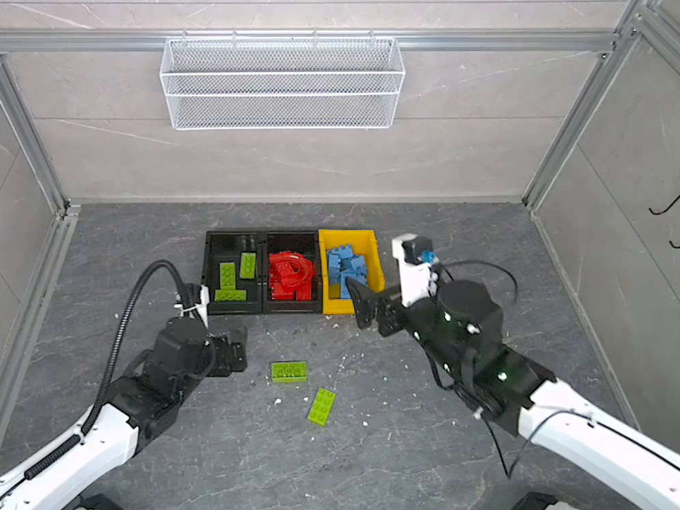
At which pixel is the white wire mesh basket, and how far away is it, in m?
(336, 92), 1.014 m
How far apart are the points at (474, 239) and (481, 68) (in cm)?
38.4
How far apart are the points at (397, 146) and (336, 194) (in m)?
0.197
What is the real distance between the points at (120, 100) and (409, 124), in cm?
62.8
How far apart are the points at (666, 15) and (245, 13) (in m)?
0.733
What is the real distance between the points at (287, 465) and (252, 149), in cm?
68.0
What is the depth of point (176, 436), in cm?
86.8
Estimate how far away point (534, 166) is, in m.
1.203
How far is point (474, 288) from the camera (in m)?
0.586
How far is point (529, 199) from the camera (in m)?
1.260
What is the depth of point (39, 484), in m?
0.473
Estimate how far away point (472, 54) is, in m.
0.979
